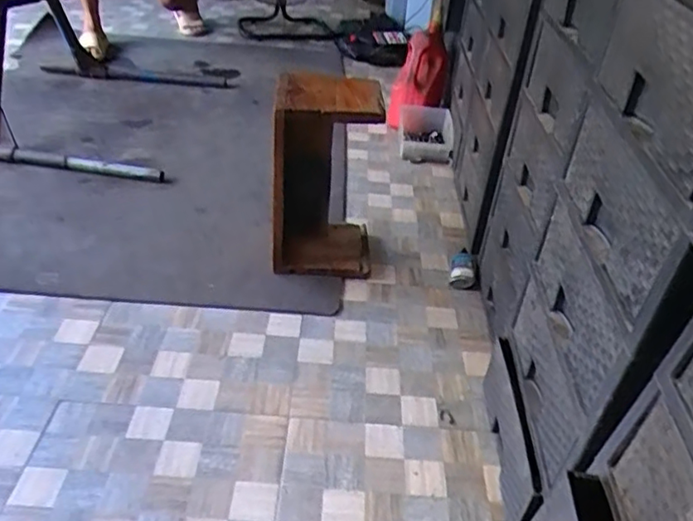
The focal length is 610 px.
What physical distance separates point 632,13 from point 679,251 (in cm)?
30.2

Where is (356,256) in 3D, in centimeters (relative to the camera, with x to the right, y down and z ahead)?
(2.1, -0.8, 136.7)

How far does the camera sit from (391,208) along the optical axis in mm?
1605

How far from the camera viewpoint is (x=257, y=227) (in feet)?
4.819

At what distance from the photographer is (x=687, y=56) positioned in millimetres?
564

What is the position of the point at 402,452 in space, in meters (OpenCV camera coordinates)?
(0.094, 0.322, 1.024)

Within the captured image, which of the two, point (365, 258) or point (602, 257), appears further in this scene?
point (365, 258)

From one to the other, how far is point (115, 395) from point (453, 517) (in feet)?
2.001

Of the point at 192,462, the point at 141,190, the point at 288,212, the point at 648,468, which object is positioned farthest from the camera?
the point at 141,190

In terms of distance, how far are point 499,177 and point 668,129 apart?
693mm

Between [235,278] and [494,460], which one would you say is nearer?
[494,460]

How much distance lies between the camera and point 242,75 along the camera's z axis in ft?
6.928

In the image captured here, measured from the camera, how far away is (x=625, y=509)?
0.621 meters

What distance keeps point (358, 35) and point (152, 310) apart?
5.321 ft

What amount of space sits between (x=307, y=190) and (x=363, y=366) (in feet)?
1.266

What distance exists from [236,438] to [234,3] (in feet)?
6.539

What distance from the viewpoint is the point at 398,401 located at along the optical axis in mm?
1108

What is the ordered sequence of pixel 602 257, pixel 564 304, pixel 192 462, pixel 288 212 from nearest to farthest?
1. pixel 602 257
2. pixel 564 304
3. pixel 192 462
4. pixel 288 212

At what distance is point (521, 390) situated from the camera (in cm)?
97.0

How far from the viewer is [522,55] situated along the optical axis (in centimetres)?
116.8

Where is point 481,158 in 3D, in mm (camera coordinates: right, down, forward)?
(324, -247, 1471)

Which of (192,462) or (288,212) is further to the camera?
(288,212)

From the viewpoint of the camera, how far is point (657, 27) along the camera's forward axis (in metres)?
0.617
